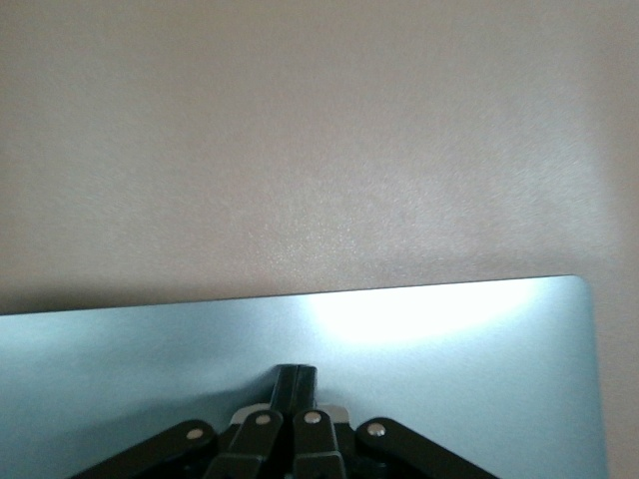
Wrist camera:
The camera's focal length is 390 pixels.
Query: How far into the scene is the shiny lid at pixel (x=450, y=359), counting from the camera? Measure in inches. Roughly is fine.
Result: 7 inches
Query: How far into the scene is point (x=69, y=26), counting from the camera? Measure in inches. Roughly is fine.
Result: 7 inches
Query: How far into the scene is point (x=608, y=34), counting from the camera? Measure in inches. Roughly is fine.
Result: 8 inches
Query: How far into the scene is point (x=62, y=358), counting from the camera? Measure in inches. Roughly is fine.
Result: 6 inches
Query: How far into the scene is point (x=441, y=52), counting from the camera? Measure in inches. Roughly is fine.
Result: 8 inches
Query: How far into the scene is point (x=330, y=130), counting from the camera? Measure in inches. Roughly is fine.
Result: 7 inches
